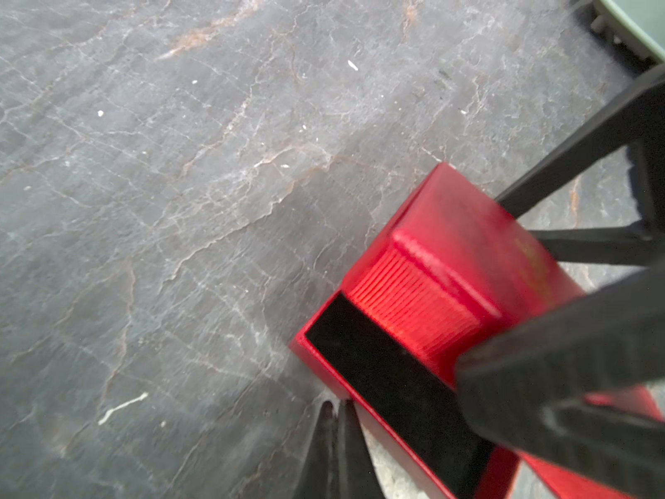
Is the spot at (564, 119) less than 90 mm out from the lens? (Y/N)
N
Relative to the camera, is the spot at (238, 86) nearer than the spot at (108, 295)? (Y/N)
N
What's the z-distance of the spot at (15, 461) from the camera, in millimeters? A rough figure will do. Digits only.
89
Camera-to-spot at (251, 90) range, in millimeters? A rough figure will do. Digits only.
159
Estimate the distance between the camera and the spot at (297, 152). Answer in millimeters. A rough figure will do. Digits only.
152
How much is the distance from the spot at (15, 461) to the spot at (297, 152), in millimeters? A rough figure will do. Digits only.
152
Tell me the distance from the camera to the spot at (124, 102). Answer in millimeters. A rough figure will do. Digits only.
139
